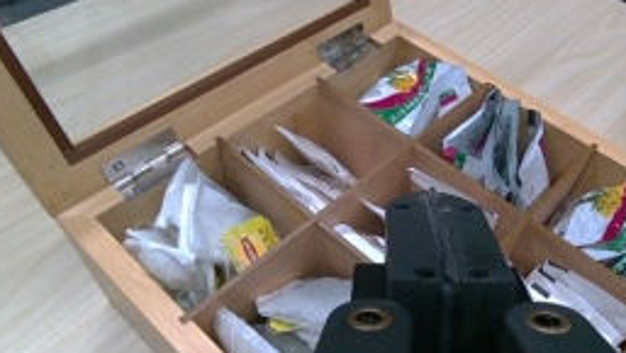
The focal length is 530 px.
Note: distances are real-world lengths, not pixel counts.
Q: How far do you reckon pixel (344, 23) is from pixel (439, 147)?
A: 100 millimetres
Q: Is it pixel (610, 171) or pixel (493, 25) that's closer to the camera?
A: pixel (610, 171)
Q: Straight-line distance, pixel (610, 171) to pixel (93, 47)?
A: 258 millimetres
